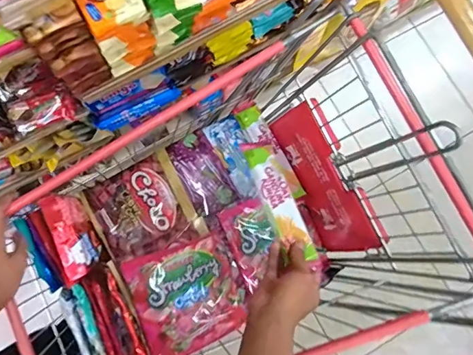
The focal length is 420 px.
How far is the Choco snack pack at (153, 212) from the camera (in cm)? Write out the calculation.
Endpoints: (102, 234), (186, 190)
Physical span ~ 16.7 cm
Span in pixels = sqrt((186 - 102)**2 + (234 - 190)**2) = 95 px
Depth = focal length * physical span / span in pixels = 420 * 16.7 / 95 = 73.8 cm
